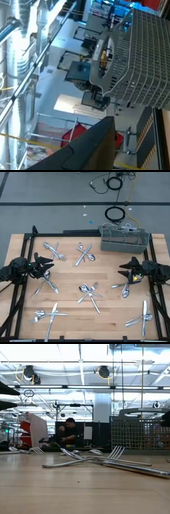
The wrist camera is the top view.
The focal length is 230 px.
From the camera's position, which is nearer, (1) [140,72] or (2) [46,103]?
(1) [140,72]

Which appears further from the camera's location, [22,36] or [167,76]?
[22,36]

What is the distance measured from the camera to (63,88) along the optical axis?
4927 millimetres

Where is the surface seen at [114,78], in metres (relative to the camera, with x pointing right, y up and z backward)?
(0.074, 0.017, -0.559)

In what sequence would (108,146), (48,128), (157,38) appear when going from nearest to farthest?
(108,146) < (157,38) < (48,128)

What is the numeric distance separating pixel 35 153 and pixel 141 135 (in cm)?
174.3

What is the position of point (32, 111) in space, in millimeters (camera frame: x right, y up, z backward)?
(-1057, -553, -5041)

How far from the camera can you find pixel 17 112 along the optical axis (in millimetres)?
4982

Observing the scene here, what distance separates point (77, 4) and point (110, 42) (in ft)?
14.877

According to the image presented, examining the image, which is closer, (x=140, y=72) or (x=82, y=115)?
(x=140, y=72)

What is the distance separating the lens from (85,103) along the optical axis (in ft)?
15.679

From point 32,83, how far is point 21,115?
688mm

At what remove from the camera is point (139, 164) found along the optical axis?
329.2 cm

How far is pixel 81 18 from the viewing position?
192.97 inches

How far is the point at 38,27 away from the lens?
16.594 feet

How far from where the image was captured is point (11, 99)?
479.0 centimetres

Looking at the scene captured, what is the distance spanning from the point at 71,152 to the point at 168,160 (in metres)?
0.421

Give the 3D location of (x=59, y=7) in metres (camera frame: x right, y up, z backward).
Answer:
(-0.510, 1.642, -4.993)

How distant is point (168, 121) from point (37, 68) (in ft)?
15.489

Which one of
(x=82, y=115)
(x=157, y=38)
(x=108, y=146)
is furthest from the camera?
(x=82, y=115)

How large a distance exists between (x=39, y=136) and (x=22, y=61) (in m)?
1.907

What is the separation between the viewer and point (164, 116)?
515 mm

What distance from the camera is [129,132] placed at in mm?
4082
